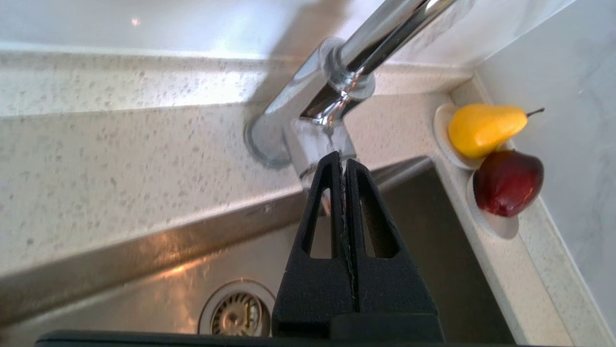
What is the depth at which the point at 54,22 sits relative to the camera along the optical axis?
0.15 metres

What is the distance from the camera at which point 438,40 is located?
0.34 metres

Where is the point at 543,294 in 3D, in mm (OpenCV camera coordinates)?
(337, 173, 440)

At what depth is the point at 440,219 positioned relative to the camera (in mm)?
443

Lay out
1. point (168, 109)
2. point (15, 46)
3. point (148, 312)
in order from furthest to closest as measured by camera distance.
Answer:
1. point (148, 312)
2. point (168, 109)
3. point (15, 46)

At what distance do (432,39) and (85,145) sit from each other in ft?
1.09

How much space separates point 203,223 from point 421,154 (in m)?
0.30

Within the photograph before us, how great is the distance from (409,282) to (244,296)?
40.0 centimetres

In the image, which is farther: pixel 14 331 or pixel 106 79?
pixel 14 331

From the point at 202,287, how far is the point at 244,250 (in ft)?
0.25

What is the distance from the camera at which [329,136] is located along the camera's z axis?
227mm

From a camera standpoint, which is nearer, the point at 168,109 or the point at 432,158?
the point at 168,109

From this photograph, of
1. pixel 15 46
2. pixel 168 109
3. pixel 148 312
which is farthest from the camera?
pixel 148 312

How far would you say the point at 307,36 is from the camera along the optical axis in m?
0.24

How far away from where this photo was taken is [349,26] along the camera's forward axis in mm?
256

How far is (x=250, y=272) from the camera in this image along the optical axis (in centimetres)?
45.2

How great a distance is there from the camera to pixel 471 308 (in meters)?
0.43

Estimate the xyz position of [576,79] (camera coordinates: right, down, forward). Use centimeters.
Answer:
(34.3, -12.0, 39.6)

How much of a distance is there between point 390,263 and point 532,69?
1.576 ft

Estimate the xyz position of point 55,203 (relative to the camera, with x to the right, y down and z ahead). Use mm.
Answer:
(-149, 18, 183)

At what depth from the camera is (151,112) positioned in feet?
0.77

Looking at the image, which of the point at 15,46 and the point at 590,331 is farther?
the point at 590,331

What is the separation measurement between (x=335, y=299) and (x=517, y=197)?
1.341 ft
